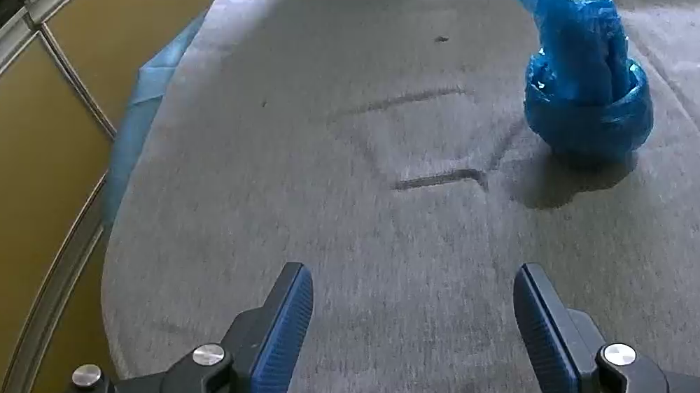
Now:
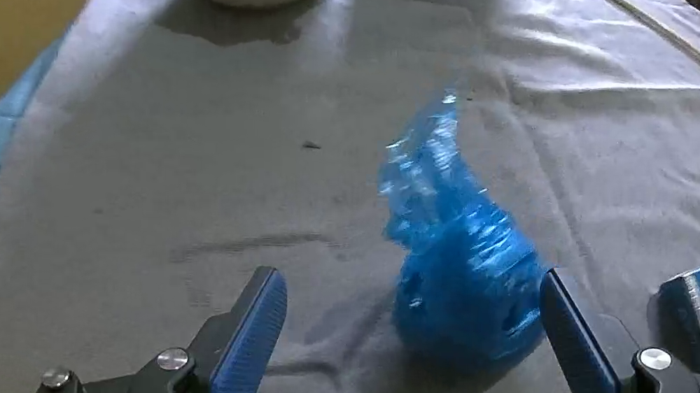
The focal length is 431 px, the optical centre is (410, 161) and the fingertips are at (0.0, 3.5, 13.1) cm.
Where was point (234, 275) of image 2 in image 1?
[384, 125]
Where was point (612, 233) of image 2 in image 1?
[696, 79]
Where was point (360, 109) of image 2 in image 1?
[474, 14]
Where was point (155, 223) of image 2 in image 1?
[311, 102]
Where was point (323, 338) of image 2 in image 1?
[469, 153]
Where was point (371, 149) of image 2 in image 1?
[485, 36]
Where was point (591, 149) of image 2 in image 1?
[667, 27]
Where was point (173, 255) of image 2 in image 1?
[328, 118]
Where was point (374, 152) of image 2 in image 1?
[488, 37]
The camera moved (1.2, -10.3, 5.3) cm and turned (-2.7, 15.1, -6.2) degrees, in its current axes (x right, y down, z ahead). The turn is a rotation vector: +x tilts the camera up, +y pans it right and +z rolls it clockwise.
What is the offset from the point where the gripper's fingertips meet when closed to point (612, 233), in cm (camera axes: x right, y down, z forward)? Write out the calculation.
Same point in image 1: (696, 79)
Lens distortion: too large to triangulate
Depth ~ 25.7 cm
Right of the camera ~ 13.2 cm
Down from the camera ~ 4.7 cm
Offset = (right, down, depth) - fingertips = (13.2, 4.7, 25.7) - (0.0, 3.5, 13.1) = (13.2, 1.2, 12.6) cm
Between the fingers? no
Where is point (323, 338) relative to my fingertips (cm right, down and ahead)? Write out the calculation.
Same point in image 1: (469, 153)
Lens distortion: too large to triangulate
Depth ~ 19.5 cm
Right of the camera ~ -4.3 cm
Down from the camera ~ 8.7 cm
Offset = (right, down, depth) - fingertips = (-4.3, 8.7, 19.5) - (0.0, 3.5, 13.1) = (-4.3, 5.2, 6.4) cm
Between the fingers? no
